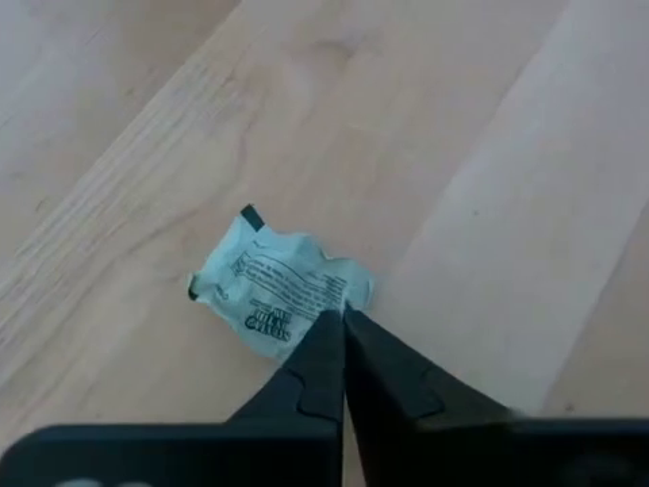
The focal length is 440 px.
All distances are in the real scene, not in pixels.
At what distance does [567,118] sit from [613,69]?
23mm

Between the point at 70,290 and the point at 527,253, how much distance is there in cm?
12.5

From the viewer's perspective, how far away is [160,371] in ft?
0.362

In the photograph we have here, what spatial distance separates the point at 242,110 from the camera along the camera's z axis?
0.136 metres

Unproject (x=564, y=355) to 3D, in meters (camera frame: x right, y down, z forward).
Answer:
(0.057, 0.027, 0.108)

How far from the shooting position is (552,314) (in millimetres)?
111

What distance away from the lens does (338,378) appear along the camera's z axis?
0.233 ft

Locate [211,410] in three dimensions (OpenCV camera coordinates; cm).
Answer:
(-2.8, 4.1, 10.6)

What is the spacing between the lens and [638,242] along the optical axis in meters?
0.117

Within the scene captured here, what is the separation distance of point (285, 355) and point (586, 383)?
7.1 centimetres

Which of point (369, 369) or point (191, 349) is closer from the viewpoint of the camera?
point (369, 369)

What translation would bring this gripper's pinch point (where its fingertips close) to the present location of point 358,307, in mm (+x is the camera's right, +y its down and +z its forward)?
(5, -4, 1)

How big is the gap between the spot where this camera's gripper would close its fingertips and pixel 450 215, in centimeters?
4.3

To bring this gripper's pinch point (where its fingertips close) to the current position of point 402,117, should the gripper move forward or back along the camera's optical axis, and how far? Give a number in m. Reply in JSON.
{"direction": "forward", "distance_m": 0.023}

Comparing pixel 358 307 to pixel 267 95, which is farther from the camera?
pixel 267 95

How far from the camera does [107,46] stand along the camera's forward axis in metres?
0.148

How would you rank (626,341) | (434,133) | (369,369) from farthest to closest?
1. (434,133)
2. (626,341)
3. (369,369)

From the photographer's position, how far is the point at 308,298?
110 mm

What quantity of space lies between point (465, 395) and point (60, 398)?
0.101m

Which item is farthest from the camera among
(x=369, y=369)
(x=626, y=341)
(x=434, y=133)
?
(x=434, y=133)

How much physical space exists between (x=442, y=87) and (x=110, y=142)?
0.105m

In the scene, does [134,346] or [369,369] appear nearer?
[369,369]

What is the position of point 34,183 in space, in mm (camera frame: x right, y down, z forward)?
(-91, -19, 131)

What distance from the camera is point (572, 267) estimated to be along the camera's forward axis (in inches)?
4.54

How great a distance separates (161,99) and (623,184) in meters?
0.138

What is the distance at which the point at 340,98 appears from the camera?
136 millimetres

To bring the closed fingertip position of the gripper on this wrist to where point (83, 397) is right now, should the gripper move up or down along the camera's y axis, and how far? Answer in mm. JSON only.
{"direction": "down", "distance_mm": 20}
